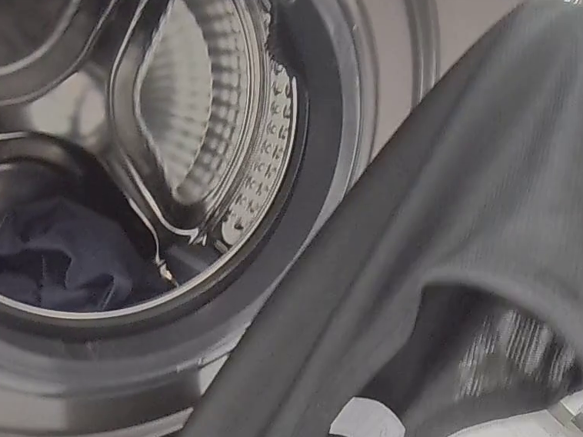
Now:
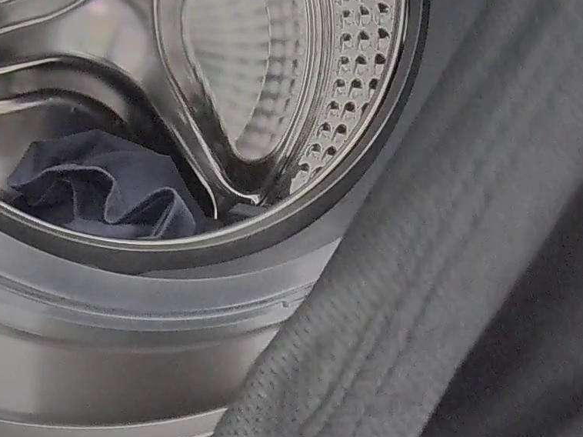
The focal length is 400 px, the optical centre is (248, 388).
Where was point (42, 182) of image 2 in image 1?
[20, 254]
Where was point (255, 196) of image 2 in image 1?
[191, 232]
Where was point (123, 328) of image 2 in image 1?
[79, 387]
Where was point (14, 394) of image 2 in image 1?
[14, 422]
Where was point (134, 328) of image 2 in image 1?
[85, 387]
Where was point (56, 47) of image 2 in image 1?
[27, 124]
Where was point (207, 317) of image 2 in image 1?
[128, 379]
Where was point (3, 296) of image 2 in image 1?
[11, 376]
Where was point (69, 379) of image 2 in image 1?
[47, 414]
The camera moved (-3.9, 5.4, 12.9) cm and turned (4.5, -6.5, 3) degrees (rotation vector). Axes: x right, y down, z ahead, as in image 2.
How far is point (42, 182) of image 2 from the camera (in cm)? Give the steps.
Match in image 1: (20, 254)
Lens distortion: too large to triangulate
Estimated depth ≈ 24.4 cm
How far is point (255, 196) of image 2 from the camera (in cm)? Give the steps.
Match in image 1: (191, 232)
Lens distortion: too large to triangulate
Estimated depth ≈ 46.7 cm
